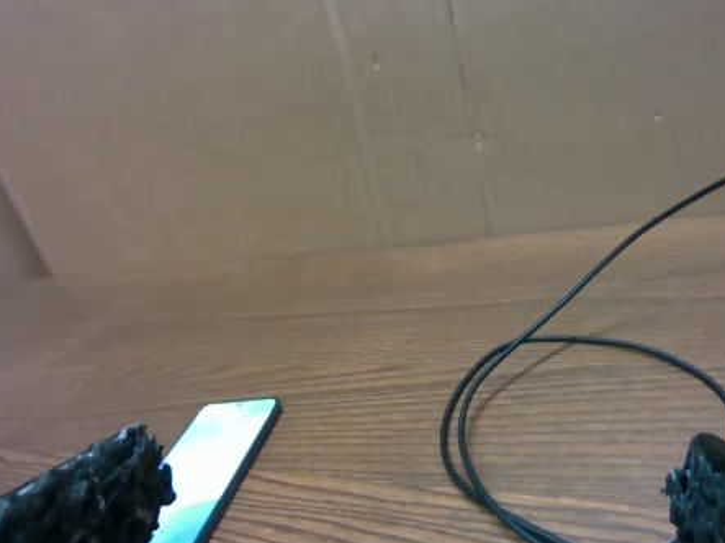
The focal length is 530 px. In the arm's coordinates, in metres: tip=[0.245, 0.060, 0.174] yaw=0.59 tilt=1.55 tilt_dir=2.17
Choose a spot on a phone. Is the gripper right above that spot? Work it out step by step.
Phone: at (211, 455)
Where the gripper would land: below the image
Error right in the image ~ -0.207 m
Error up in the image ~ 0.219 m
Image right, in the arm's axes = (cos(yaw), sin(yaw)) = (cos(0.59), sin(0.59)) = (0.831, 0.556)
Image up, in the arm's axes = (-sin(yaw), cos(yaw)) = (-0.556, 0.831)
Move = error right * image right + error up * image up = -0.207 * (0.831, 0.556) + 0.219 * (-0.556, 0.831) = (-0.294, 0.067) m
Goal = tip + move = (0.245, 0.060) + (-0.294, 0.067) = (-0.049, 0.127) m
Distance to move = sqrt((-0.294)**2 + 0.067**2) = 0.302 m
Lined up (within 0.02 m)? 0.302 >= 0.02, so no
